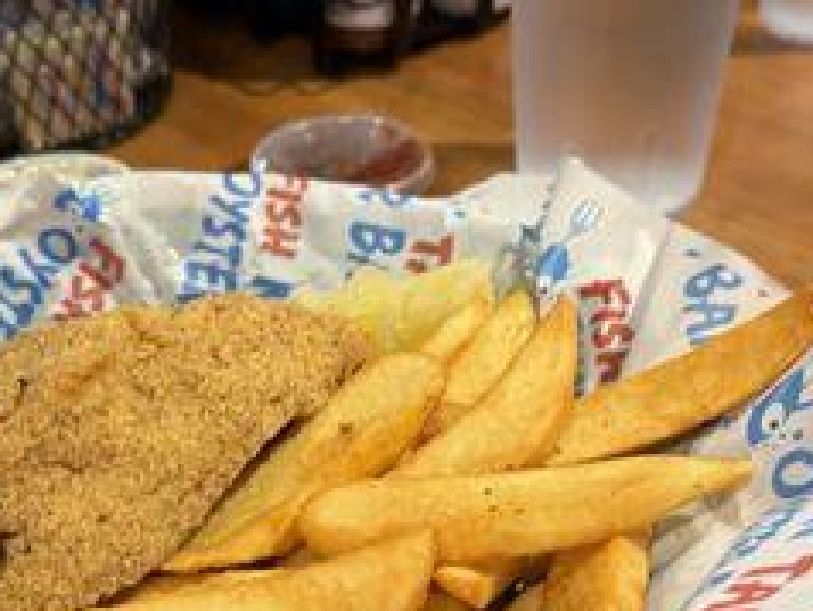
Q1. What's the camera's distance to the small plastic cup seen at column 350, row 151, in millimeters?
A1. about 604 mm

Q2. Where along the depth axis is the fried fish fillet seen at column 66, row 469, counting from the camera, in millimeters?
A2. about 392 mm

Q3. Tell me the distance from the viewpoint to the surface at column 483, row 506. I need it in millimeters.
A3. about 380 mm

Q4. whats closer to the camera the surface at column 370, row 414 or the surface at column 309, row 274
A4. the surface at column 370, row 414

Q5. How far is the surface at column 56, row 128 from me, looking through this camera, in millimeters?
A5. about 619 mm

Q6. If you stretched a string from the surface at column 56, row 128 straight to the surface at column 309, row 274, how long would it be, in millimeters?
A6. about 172 mm

